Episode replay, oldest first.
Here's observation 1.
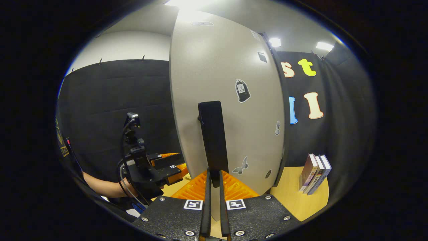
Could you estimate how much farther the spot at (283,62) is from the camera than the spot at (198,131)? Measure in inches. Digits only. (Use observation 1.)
31.2
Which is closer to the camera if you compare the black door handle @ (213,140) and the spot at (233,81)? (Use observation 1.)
black door handle @ (213,140)
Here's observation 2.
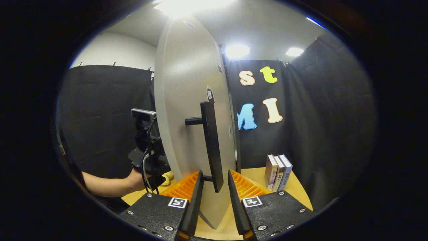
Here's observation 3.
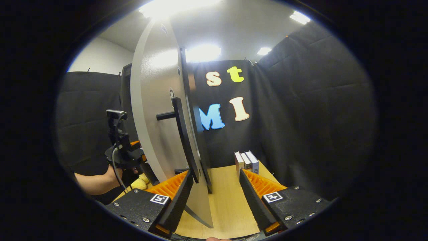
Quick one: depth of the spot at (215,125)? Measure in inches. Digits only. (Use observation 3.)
40.5
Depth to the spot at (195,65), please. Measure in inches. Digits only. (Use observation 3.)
52.5
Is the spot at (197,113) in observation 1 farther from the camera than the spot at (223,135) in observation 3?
no
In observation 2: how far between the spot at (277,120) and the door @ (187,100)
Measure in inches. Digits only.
40.6
